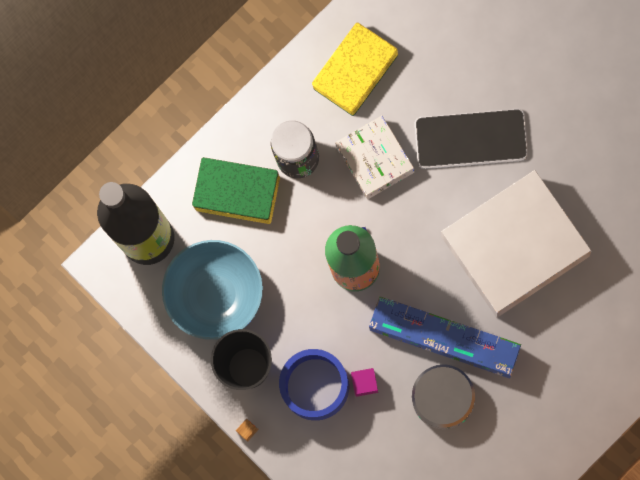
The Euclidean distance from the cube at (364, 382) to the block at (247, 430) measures 0.17 m.
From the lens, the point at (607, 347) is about 2.77 m away.
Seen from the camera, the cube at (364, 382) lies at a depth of 2.75 m.
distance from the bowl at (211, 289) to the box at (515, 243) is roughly 0.42 m
